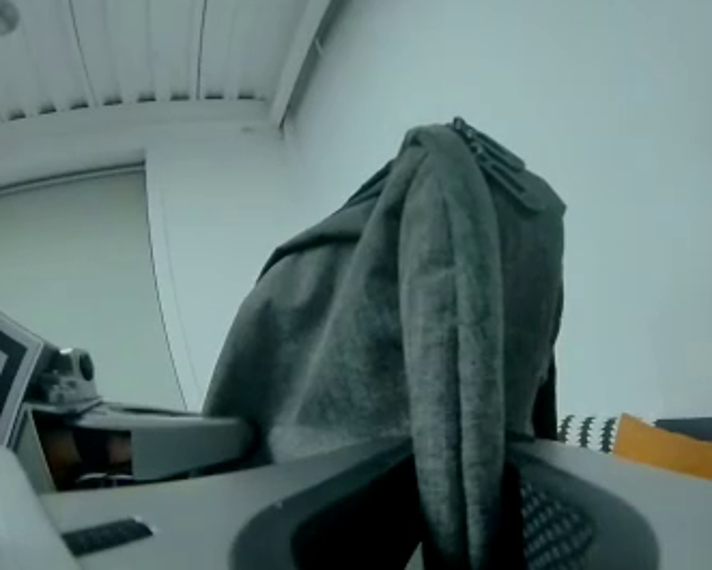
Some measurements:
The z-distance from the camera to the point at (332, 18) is 156 cm.
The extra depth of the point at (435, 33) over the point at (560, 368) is 16 cm.
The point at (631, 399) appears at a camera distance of 58 cm.
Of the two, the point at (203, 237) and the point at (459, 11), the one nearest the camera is the point at (459, 11).
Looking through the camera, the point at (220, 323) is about 202 cm away.
